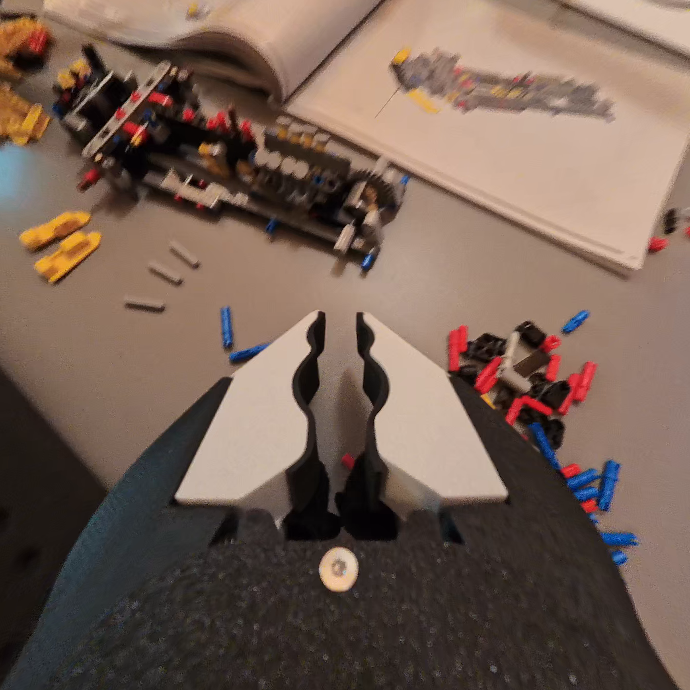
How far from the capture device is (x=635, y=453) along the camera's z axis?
0.532 feet

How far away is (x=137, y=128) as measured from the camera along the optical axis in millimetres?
198

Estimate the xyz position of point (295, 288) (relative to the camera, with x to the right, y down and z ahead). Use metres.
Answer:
(-0.030, -0.034, 0.193)

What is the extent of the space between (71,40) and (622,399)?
475 mm

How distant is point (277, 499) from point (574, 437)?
6.49 inches

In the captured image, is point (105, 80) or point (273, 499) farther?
point (105, 80)

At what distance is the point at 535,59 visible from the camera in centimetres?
25.2

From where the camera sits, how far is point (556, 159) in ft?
0.726

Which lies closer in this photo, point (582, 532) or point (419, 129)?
point (582, 532)

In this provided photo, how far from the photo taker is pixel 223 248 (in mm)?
202

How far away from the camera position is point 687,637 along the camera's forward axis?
137 mm

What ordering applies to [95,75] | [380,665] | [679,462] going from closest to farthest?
[380,665] < [679,462] < [95,75]

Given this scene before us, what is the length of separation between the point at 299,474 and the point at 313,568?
0.022 meters

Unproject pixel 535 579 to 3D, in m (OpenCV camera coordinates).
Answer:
(0.031, 0.038, 0.051)

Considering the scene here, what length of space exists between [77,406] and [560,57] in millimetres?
412

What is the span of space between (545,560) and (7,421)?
217mm

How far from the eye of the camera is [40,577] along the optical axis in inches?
5.00

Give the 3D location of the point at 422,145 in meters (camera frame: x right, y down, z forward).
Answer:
(0.054, -0.139, 0.225)

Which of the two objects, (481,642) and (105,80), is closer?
(481,642)

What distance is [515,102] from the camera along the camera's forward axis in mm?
238

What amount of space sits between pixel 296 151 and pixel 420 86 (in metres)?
0.129

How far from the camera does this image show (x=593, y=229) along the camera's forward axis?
0.203 metres

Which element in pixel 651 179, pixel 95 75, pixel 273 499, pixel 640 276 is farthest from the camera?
pixel 95 75
